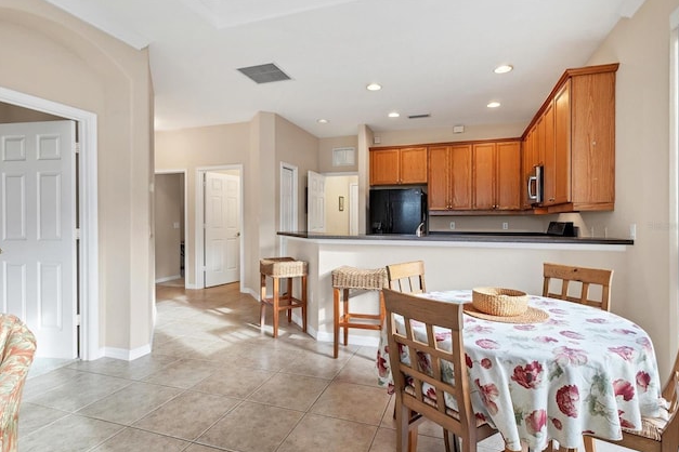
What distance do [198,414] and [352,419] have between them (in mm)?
967

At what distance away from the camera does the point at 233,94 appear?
13.6 feet

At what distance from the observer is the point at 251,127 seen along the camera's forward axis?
514cm

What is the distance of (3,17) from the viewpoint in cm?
222

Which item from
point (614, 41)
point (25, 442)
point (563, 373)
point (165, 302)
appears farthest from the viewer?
point (165, 302)

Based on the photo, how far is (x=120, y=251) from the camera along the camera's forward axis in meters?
2.92

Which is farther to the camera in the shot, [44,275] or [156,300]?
[156,300]

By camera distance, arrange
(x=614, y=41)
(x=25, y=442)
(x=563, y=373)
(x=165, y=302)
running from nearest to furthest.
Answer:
(x=563, y=373), (x=25, y=442), (x=614, y=41), (x=165, y=302)

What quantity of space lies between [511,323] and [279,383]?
5.76 ft

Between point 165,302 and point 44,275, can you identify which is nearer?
point 44,275

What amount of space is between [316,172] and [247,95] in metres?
2.25

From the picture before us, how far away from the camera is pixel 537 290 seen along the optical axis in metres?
2.74

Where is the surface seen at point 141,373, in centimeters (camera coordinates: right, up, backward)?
(-159, -118, -264)

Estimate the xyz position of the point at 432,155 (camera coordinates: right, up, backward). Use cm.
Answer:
(154, 117, -543)

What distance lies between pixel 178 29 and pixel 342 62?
58.7 inches

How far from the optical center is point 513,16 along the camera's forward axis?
101 inches

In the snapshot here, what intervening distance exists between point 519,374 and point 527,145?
4420 mm

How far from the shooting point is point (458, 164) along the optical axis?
5321 millimetres

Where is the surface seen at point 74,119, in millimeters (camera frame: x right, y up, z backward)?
(-2230, 897, -2771)

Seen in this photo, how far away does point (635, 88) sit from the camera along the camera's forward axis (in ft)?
7.64

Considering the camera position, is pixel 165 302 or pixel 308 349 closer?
pixel 308 349

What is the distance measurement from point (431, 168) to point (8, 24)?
4965 mm

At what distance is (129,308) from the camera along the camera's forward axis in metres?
2.89
